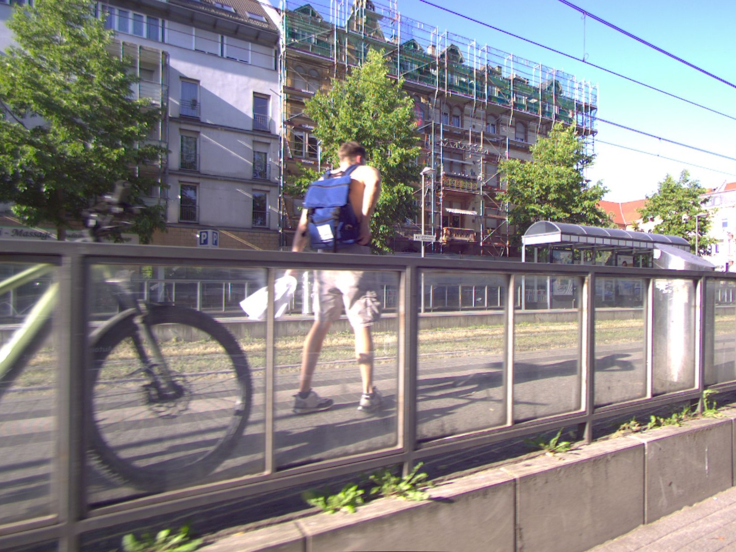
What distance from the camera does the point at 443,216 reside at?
37.6m

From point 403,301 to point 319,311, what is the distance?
2.46ft

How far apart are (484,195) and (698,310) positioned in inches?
1293

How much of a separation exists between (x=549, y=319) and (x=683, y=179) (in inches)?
1384

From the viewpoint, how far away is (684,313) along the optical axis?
3343 millimetres

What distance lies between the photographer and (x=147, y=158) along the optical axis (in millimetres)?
23417

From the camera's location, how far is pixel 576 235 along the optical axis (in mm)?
15889

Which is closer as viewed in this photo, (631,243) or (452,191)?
(631,243)

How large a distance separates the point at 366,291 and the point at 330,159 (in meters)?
0.86

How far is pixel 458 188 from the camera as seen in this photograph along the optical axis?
32.5 metres

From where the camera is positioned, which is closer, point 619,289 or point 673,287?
point 673,287

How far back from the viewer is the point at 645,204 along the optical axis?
1568 inches

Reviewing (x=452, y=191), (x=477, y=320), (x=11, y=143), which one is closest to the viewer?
(x=477, y=320)

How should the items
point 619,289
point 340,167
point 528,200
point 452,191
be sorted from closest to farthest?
point 340,167
point 619,289
point 528,200
point 452,191

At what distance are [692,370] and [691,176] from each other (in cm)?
4404

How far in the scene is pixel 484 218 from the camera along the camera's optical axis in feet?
115

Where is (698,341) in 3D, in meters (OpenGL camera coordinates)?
(2.38, -0.46, -3.11)

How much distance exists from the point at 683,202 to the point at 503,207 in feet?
60.6

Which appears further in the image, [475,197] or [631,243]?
[475,197]

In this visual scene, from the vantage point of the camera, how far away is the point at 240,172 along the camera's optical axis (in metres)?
26.8

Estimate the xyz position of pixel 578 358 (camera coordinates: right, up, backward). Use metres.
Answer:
(2.23, -0.84, -4.63)

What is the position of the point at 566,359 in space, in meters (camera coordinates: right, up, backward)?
(2.03, -0.82, -4.47)

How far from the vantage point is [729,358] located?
10.7 feet
